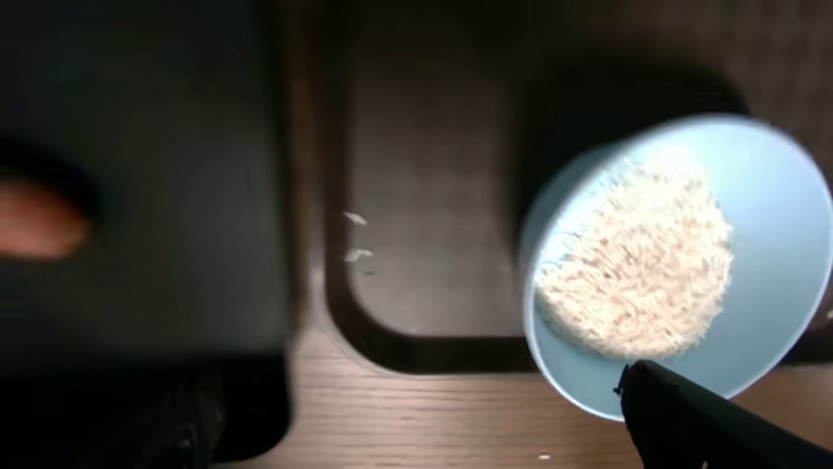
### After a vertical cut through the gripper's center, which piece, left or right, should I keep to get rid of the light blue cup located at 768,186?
Left

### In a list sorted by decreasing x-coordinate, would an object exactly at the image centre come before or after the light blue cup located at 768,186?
After

